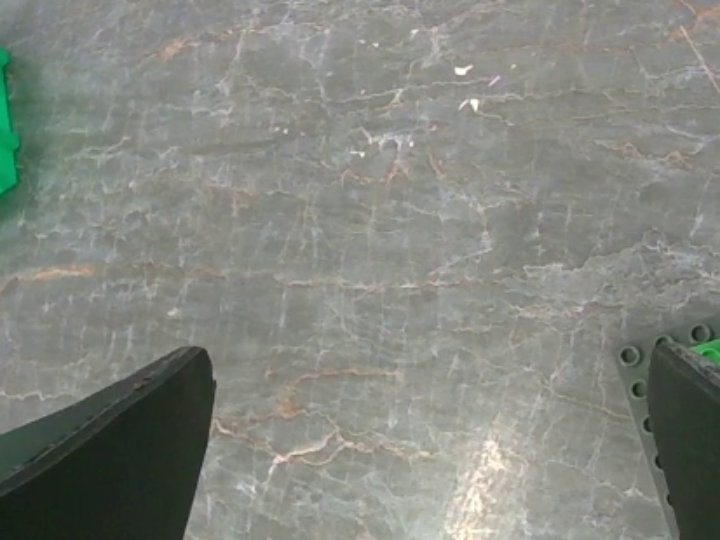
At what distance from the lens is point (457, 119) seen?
42.3 cm

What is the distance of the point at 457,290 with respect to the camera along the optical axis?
1.280ft

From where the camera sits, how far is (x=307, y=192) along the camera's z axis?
0.455 m

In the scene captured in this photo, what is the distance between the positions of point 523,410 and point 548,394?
0.046 feet

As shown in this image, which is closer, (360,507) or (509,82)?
(360,507)

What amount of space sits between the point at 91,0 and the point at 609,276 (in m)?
0.470

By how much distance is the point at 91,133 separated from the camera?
563 mm

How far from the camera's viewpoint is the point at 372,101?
1.491ft

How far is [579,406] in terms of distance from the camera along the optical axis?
0.343m

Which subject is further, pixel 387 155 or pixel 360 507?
pixel 387 155

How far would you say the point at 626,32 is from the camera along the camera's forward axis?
0.392 metres

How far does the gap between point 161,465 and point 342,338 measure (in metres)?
0.290

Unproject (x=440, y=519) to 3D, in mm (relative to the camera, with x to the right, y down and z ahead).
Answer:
(39, 120, 358)

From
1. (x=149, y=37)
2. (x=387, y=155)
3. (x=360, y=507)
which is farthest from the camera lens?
(x=149, y=37)

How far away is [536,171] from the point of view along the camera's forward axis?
0.391 meters

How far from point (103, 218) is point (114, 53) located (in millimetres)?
137

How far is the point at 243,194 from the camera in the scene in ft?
1.571

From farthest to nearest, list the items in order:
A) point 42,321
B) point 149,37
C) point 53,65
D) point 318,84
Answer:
point 53,65 → point 149,37 → point 42,321 → point 318,84

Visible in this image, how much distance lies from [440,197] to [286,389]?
135mm

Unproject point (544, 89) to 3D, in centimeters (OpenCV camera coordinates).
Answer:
(10.2, -9.9, 40.4)

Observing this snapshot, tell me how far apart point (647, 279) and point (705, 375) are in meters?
0.244

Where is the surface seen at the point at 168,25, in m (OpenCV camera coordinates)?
(-0.137, -0.177, 0.562)
